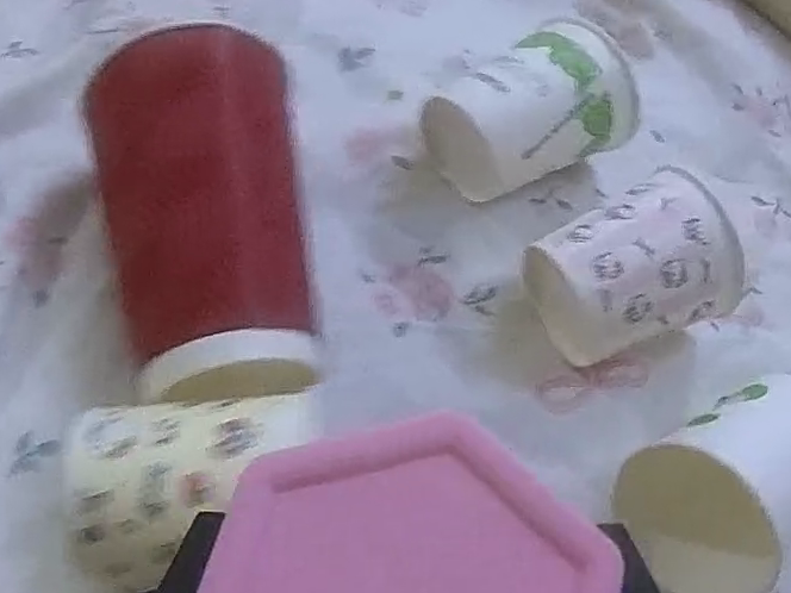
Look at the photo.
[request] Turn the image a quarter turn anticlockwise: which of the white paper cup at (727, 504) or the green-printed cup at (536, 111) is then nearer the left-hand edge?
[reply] the green-printed cup
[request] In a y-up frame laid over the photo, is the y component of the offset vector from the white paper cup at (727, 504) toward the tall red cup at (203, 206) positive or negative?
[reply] positive
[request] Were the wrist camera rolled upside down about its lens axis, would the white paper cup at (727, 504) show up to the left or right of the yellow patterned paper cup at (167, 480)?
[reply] left
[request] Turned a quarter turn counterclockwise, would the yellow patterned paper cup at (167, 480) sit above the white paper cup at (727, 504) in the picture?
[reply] no
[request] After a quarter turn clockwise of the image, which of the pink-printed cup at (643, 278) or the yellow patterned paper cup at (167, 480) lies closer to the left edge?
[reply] the yellow patterned paper cup
